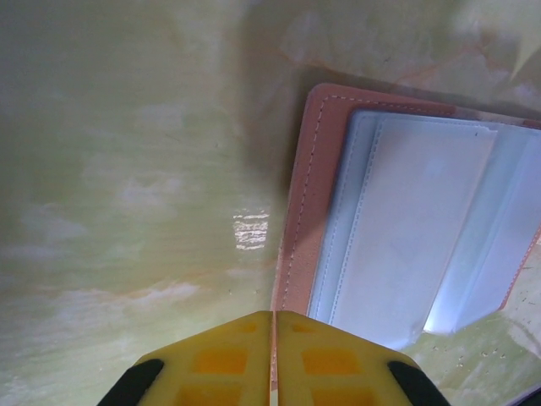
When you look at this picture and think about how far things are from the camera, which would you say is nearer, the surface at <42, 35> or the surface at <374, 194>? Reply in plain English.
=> Looks like the surface at <42, 35>.
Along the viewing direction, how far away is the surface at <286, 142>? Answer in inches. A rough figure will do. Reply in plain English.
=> It's 4 inches away.
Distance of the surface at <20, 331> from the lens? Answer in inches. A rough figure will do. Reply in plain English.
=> Somewhere near 3 inches.
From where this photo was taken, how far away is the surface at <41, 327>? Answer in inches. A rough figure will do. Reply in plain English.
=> The depth is 3 inches.
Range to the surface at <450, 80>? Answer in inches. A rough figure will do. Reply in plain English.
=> Its depth is about 4 inches.
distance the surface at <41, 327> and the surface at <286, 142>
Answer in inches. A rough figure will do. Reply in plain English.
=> Roughly 3 inches.
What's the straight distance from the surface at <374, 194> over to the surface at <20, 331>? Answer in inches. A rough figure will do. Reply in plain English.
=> roughly 4 inches
